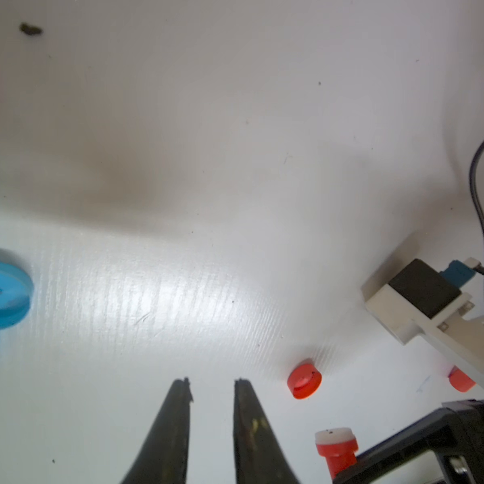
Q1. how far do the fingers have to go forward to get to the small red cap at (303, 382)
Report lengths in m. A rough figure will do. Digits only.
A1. 0.07

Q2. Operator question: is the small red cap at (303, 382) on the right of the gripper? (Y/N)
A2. Y.

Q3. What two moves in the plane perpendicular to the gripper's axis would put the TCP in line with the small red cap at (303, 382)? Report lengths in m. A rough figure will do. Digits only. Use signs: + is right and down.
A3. [0.07, 0.09]

